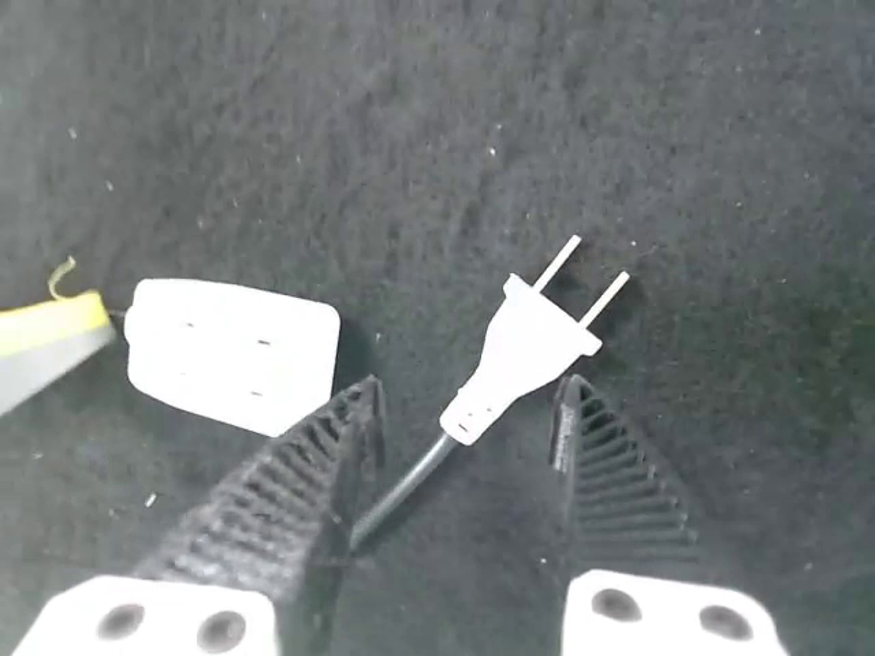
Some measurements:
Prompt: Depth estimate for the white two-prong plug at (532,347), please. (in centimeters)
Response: It's roughly 13.9 cm from the lens.

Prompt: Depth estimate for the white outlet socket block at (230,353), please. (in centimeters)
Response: It's roughly 14.4 cm from the lens.

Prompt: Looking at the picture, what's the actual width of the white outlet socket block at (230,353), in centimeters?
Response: Around 3.2 cm, I'd say.

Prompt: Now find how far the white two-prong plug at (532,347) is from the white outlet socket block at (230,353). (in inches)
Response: Straight line: 2.7 in.

